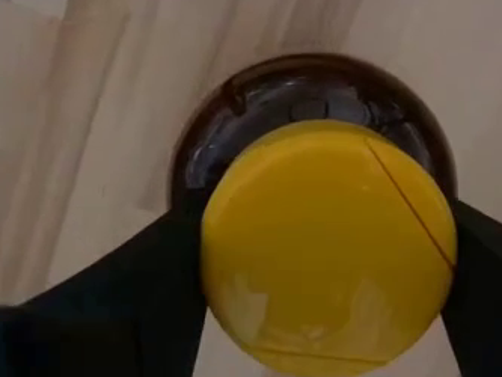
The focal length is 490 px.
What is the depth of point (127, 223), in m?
0.221
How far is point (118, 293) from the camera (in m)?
0.063
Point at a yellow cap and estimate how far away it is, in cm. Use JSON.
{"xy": [329, 245], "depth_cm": 8.0}
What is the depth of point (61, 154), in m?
0.215
